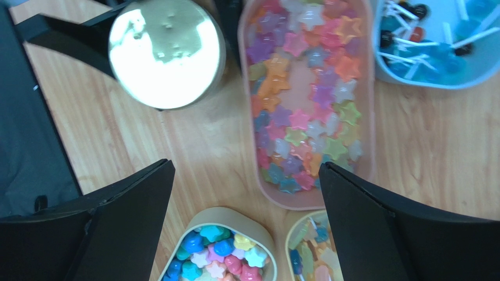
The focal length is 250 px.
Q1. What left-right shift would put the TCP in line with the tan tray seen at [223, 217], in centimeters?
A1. 2.3 cm left.

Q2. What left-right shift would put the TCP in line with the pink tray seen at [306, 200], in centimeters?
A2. 5.8 cm right.

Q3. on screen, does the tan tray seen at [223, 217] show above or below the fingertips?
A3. Below.

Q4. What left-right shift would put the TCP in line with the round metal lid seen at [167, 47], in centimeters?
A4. 5.6 cm left.

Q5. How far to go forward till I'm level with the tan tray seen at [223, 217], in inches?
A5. 0.7 in.

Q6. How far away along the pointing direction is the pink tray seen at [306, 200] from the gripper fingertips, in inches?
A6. About 1.1 in.

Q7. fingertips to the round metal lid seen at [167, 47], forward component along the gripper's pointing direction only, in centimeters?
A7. About 8.1 cm.

